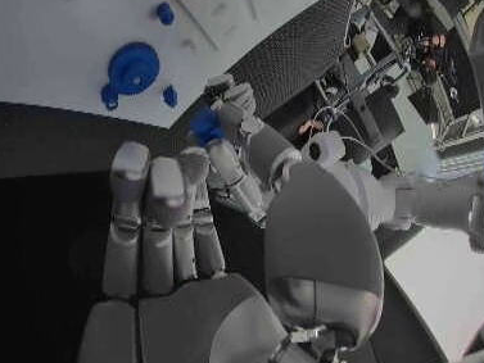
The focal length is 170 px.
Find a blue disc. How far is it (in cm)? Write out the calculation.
Pixel: (134, 67)
Edge pixels: (134, 42), (134, 94)
Size in pixels = 94 − 42 = 52 px
Real size ≈ 4.9 cm
Depth = focal length × real size ÷ size in pixels = 170 × 4.9 ÷ 52 = 16.0 cm
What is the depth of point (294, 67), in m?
0.392
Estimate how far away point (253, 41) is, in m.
0.245
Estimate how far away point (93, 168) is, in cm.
28.7
